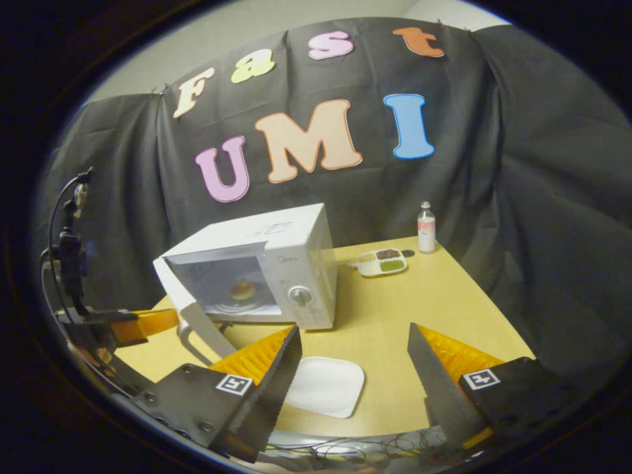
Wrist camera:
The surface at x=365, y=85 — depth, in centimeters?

54.9 cm.

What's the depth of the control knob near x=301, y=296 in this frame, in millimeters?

379 mm.

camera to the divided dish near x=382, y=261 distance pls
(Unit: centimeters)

64.4 cm.

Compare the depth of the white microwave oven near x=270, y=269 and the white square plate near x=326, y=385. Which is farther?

The white microwave oven.

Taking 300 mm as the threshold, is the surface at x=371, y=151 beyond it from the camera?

Yes.

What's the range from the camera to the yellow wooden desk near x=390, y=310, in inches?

17.3 in.

